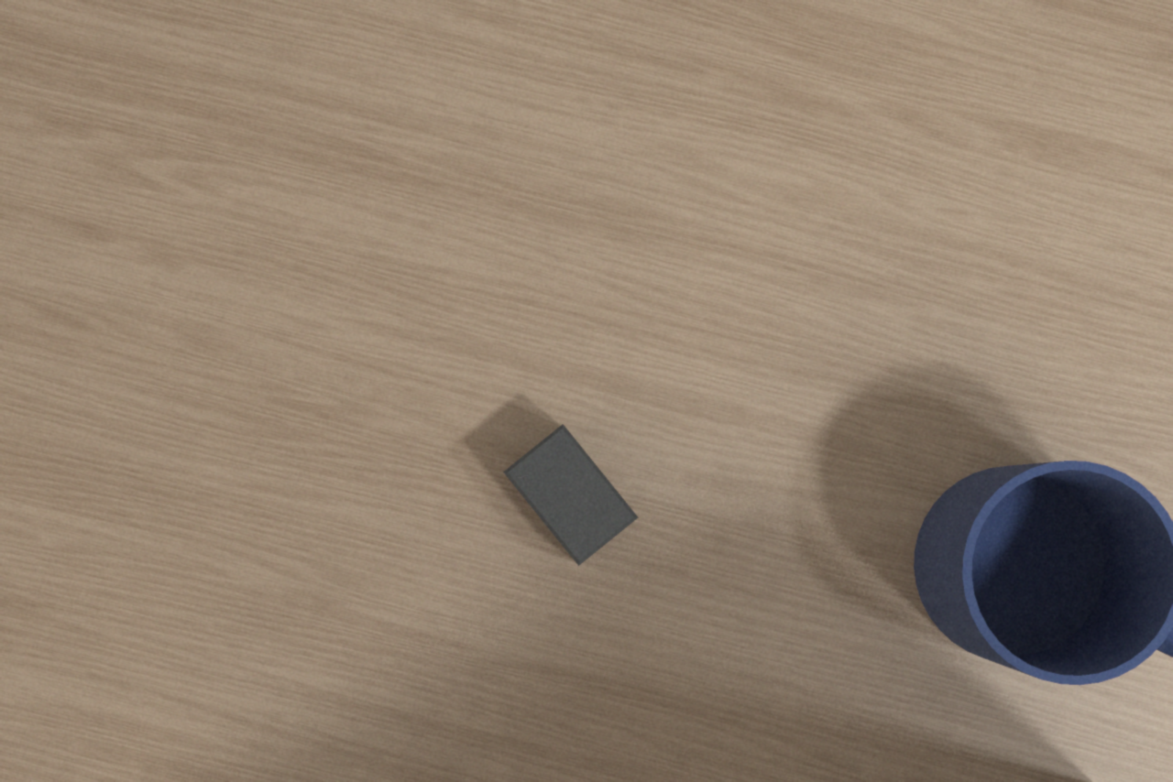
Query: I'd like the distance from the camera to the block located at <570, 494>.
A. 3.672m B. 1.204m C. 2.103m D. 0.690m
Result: D
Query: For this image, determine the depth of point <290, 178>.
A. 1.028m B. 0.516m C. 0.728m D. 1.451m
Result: C
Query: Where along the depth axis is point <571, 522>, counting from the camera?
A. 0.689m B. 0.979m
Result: A
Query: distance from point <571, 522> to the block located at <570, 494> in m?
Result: 0.010m
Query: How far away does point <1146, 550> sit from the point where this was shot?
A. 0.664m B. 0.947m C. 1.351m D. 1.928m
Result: A
